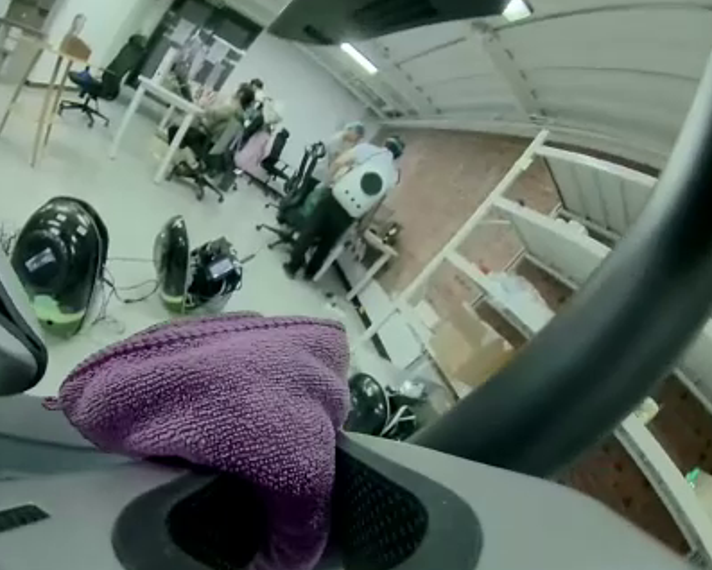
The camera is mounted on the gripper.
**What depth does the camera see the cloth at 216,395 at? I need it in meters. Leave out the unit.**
0.06

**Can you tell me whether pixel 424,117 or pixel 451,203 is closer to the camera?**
pixel 451,203

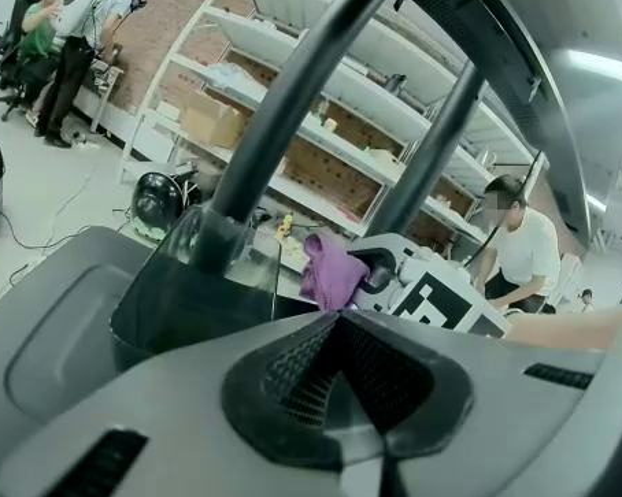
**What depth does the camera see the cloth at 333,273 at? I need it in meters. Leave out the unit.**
0.23

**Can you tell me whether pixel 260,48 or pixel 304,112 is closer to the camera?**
pixel 304,112

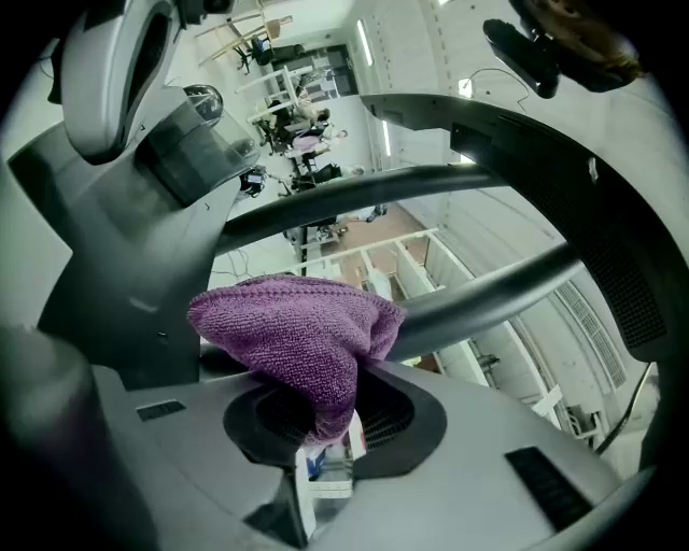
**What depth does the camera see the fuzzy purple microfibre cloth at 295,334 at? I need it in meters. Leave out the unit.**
0.07

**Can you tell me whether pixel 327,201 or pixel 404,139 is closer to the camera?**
pixel 327,201

